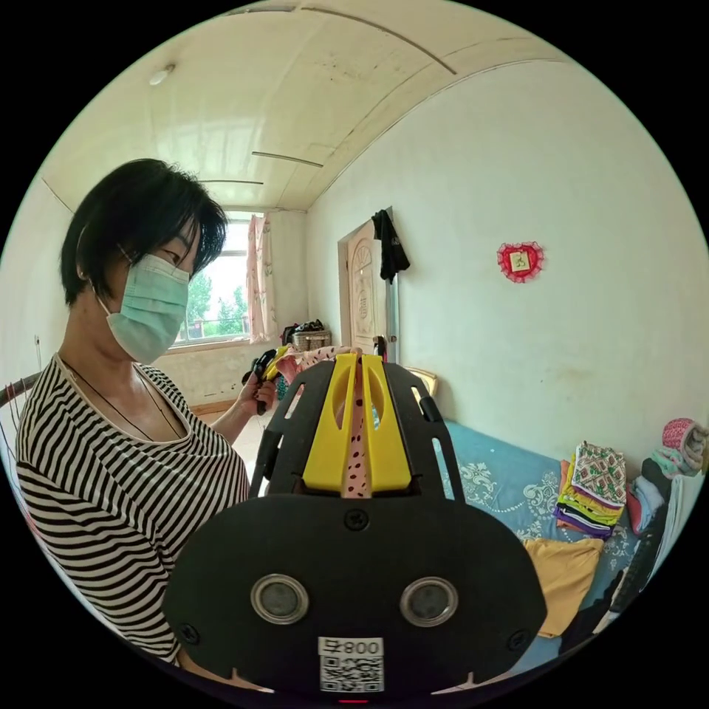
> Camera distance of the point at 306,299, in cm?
342 centimeters
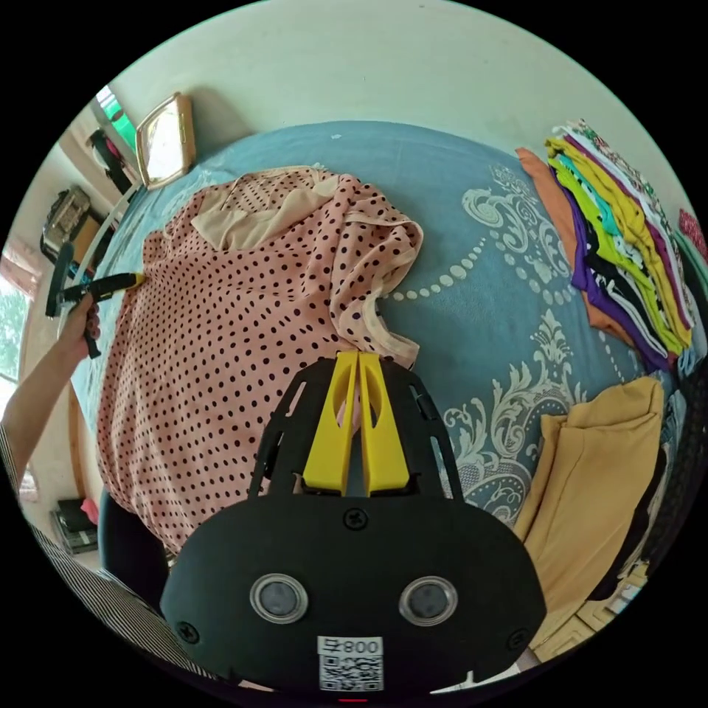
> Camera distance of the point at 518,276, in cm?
20 centimeters
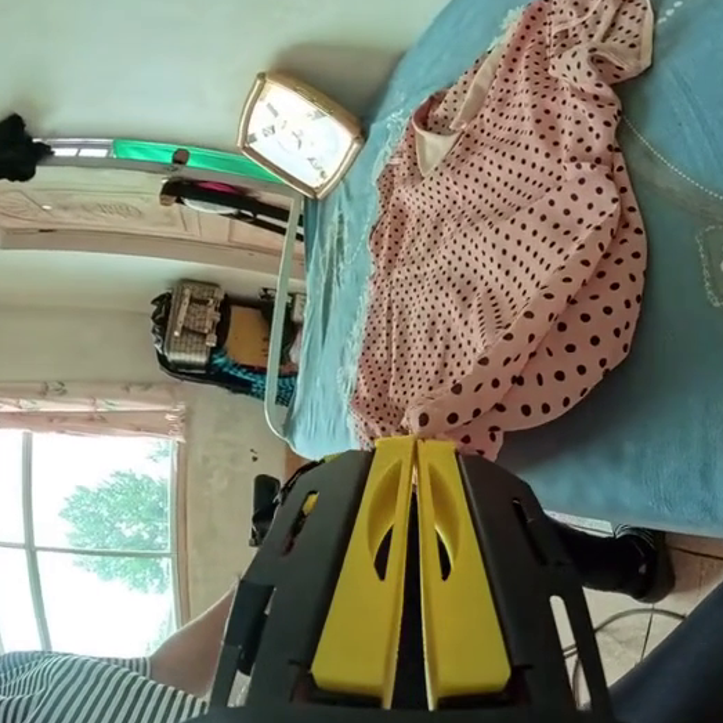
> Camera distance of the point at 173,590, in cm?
288 centimeters
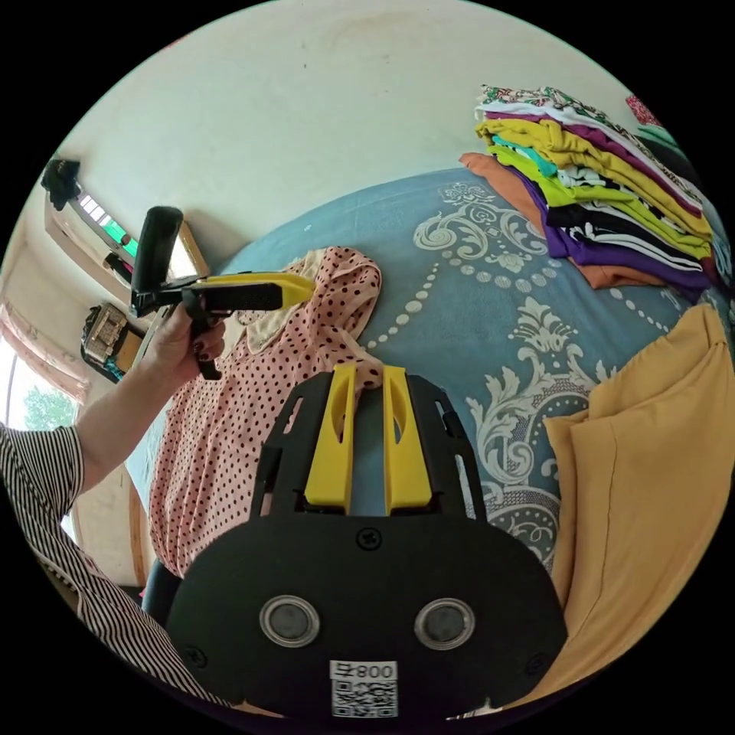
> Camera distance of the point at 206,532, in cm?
22 centimeters
